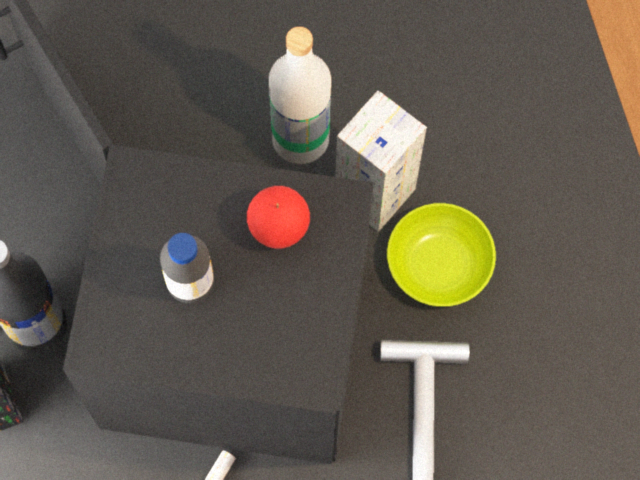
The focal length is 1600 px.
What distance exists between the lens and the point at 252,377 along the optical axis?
172.8 cm

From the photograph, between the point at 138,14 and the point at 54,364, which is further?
the point at 138,14

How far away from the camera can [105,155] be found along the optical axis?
6.010 ft

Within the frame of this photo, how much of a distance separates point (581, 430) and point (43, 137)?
2.626 ft

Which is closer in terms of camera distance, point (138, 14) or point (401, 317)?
point (401, 317)

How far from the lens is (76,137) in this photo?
207.3 centimetres

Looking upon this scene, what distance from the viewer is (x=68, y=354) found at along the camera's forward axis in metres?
1.735

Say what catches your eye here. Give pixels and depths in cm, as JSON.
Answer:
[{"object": "hammer", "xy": [424, 390], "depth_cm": 200.0}, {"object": "bowl", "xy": [441, 254], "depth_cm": 208.0}]

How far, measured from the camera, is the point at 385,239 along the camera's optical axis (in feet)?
6.857

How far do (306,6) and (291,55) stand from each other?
1.135 ft

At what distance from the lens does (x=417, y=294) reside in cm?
204.4

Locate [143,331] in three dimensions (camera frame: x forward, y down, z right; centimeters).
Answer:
(174.4, 10.0, -19.2)

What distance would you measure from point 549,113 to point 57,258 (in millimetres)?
680

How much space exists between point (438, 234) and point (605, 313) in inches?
9.34

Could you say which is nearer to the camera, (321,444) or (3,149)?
(321,444)

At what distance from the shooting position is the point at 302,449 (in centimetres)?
193.3

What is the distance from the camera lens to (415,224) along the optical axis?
207.6 cm

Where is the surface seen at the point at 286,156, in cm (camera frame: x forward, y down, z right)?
(211.1, -11.0, -4.4)
